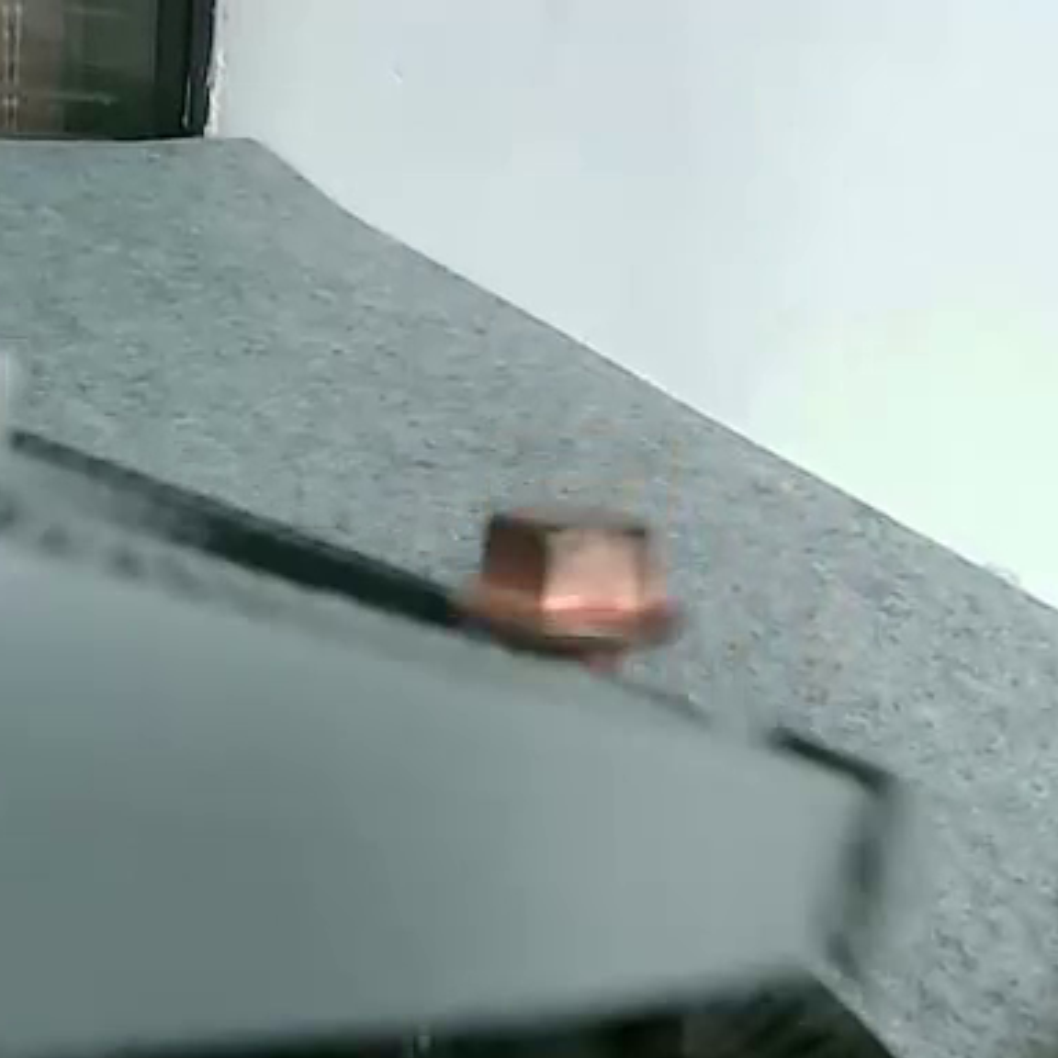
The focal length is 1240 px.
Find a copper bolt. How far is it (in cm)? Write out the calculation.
Location: (568, 579)
Edges: (568, 513), (568, 654)
Size in pixels = 654 - 513 = 141 px
Real size: about 1.2 cm
Depth = focal length * real size / size in pixels = 1240 * 1.2 / 141 = 10.6 cm
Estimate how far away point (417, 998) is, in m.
0.070
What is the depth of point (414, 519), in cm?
41.6
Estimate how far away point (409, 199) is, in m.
0.625
